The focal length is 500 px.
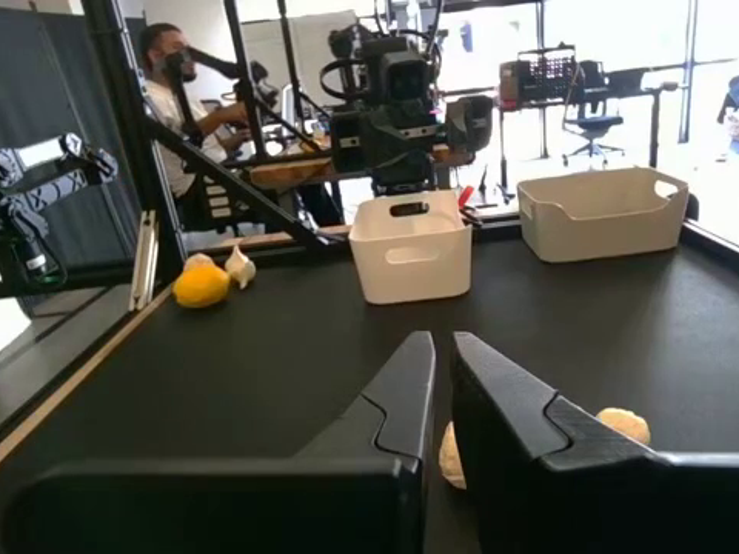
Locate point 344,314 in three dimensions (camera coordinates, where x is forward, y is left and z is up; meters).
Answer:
(0.537, 0.026, -0.040)

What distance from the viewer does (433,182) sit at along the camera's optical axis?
57.6 centimetres

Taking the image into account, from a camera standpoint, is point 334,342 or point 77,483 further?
point 334,342

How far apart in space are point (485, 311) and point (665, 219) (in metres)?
0.264

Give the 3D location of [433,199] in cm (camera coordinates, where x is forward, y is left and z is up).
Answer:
(58.3, -7.6, 9.1)

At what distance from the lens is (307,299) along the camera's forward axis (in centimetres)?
59.4

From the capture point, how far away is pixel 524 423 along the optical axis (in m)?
0.064

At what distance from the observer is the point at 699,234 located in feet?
1.810

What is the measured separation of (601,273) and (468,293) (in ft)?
0.480

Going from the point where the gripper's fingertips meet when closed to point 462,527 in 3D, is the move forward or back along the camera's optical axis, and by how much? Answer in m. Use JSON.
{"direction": "forward", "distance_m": 0.162}

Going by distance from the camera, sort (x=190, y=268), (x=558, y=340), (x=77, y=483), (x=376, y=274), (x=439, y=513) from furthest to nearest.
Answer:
(x=190, y=268) > (x=376, y=274) > (x=558, y=340) > (x=439, y=513) > (x=77, y=483)

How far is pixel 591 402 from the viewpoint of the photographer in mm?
343

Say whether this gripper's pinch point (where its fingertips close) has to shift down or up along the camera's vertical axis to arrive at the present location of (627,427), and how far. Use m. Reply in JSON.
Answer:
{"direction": "down", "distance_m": 0.071}

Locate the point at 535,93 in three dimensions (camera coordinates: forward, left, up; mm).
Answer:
(2833, -965, 1069)

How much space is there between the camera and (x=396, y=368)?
0.085 m

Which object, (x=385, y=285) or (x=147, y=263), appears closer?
(x=385, y=285)

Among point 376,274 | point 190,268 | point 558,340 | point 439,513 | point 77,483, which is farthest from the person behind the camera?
point 190,268

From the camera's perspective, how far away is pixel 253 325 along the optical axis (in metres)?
0.551

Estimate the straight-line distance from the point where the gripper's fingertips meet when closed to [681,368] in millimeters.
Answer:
334

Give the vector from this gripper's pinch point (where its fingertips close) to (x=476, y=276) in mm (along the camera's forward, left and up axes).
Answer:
(471, -109, 20)

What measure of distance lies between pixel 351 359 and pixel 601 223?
331mm

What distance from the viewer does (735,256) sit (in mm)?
498

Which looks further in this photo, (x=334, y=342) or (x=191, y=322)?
(x=191, y=322)

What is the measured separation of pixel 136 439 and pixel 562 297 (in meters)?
0.401

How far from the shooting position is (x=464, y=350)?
0.094m

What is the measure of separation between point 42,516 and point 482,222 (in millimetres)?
702

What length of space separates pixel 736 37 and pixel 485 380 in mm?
4180
